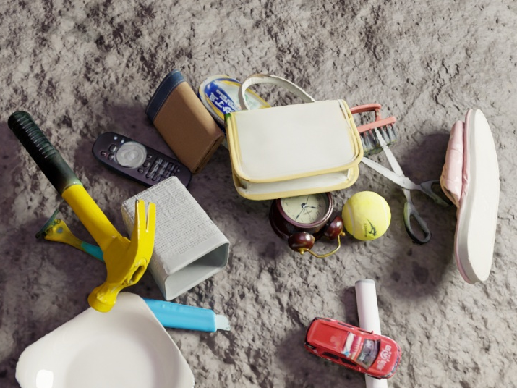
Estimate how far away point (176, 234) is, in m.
0.77
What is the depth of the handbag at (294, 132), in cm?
86.3
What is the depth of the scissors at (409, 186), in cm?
91.7
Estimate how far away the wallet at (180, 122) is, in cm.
87.9
